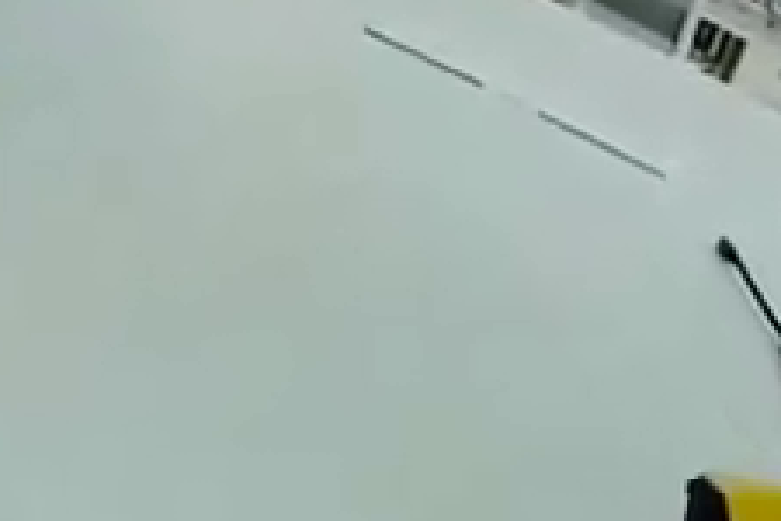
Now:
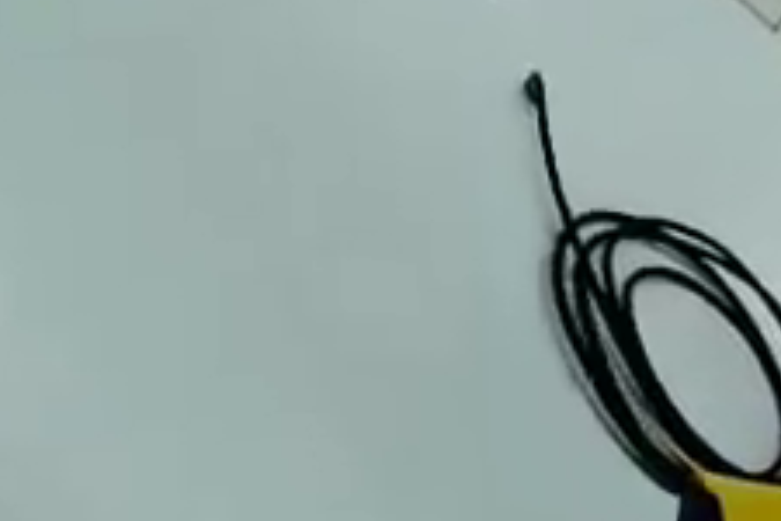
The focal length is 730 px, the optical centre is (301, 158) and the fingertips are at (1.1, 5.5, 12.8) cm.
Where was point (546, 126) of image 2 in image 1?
[749, 277]
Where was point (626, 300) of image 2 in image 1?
out of view
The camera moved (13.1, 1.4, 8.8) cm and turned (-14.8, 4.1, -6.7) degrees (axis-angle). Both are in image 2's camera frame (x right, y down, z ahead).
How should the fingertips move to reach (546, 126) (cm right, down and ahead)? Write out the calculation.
Match in image 1: (749, 277)
Lens distortion: too large to triangulate
Estimated depth ≈ 32.8 cm
Right of the camera ≈ 11.5 cm
Down from the camera ≈ -1.5 cm
From the fingertips = (right, down, depth) - fingertips = (11.5, -1.5, 32.8) - (1.1, 5.5, 12.8) = (10.4, -7.0, 20.0) cm
Between the fingers? no
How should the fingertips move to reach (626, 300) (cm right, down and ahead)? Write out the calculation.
Match in image 1: out of view, so can't triangulate
Estimated depth ≈ 26.2 cm
Right of the camera ≈ 12.7 cm
Down from the camera ≈ 5.6 cm
From the fingertips = (right, down, depth) - fingertips = (12.7, 5.6, 26.2) - (1.1, 5.5, 12.8) = (11.6, 0.1, 13.4) cm
Between the fingers? no
